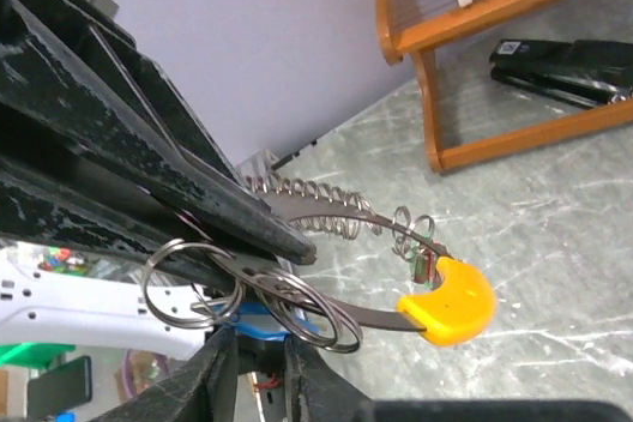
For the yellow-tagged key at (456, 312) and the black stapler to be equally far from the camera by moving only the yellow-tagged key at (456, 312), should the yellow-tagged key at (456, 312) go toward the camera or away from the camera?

away from the camera

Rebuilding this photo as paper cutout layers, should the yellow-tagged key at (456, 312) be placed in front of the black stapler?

yes

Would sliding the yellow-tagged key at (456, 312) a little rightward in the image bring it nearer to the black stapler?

yes

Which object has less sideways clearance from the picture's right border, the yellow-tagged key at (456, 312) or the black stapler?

the black stapler

